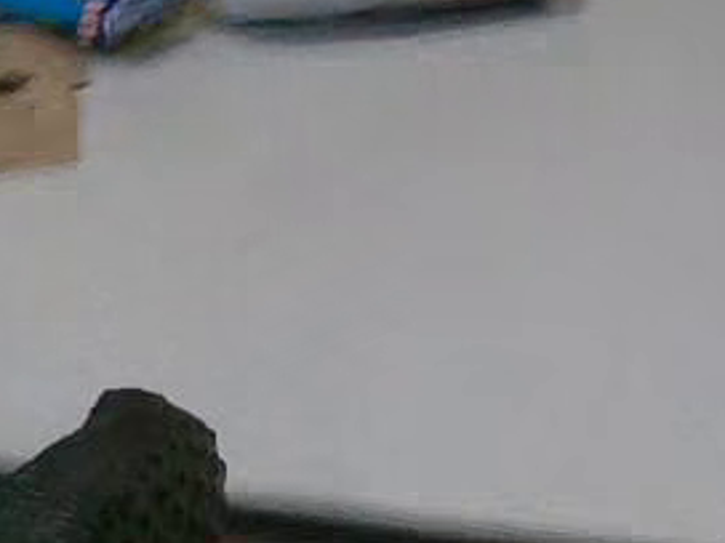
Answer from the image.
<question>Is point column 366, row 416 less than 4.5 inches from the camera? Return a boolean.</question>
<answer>false</answer>
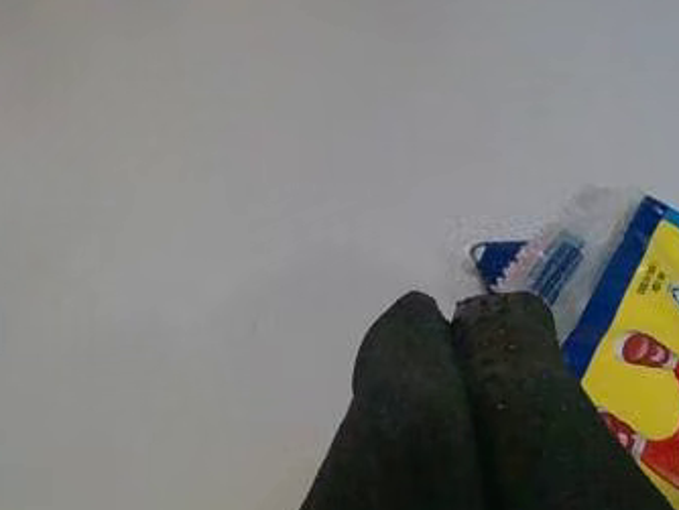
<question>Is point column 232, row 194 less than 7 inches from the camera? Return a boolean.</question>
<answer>false</answer>
